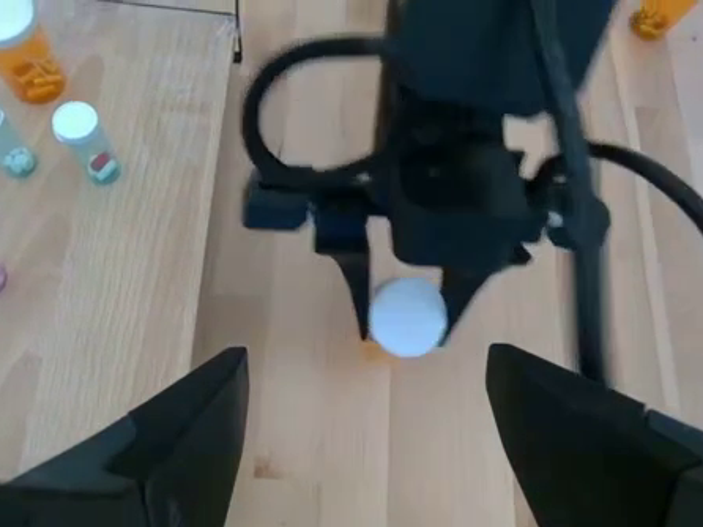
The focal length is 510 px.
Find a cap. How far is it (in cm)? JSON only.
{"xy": [407, 306], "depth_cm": 28.7}
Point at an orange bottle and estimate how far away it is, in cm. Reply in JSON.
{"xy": [29, 65], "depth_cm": 34.3}
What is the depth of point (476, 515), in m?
0.361
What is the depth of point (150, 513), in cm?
5.9
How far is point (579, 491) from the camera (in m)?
0.075
